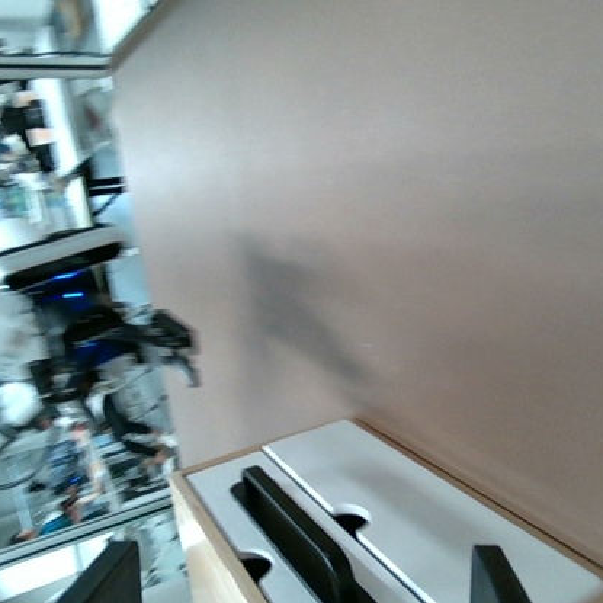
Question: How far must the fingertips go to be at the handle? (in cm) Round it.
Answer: 23 centimetres

